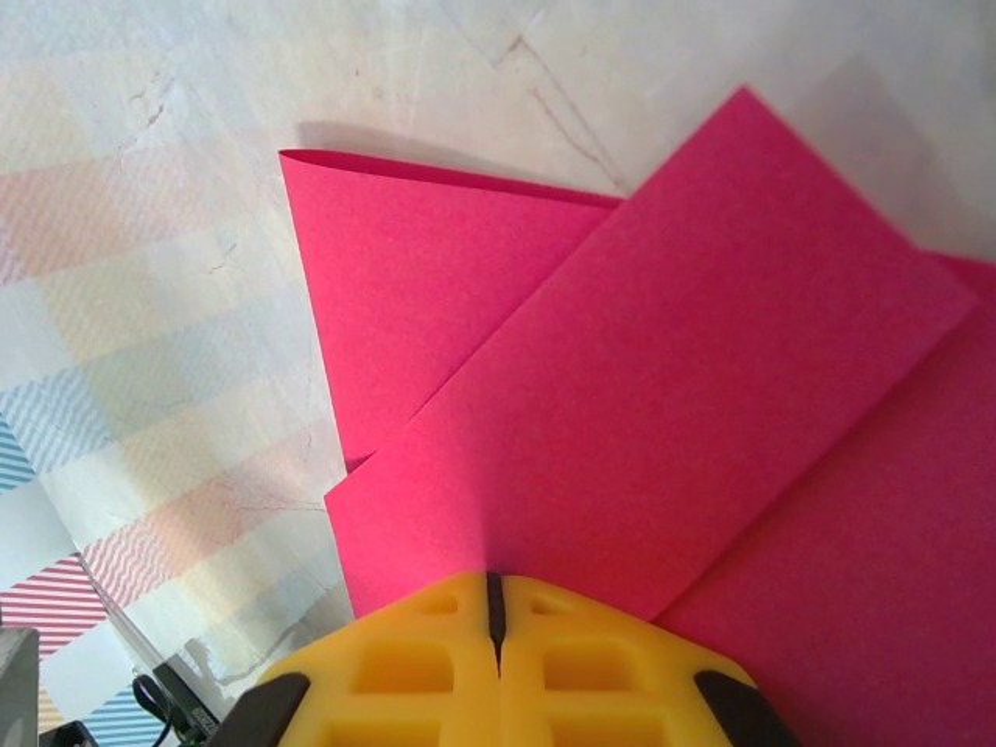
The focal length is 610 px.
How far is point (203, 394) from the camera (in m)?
0.15
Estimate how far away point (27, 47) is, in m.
0.13
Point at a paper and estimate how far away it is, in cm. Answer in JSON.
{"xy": [741, 310], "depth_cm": 4.9}
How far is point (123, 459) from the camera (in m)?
0.25
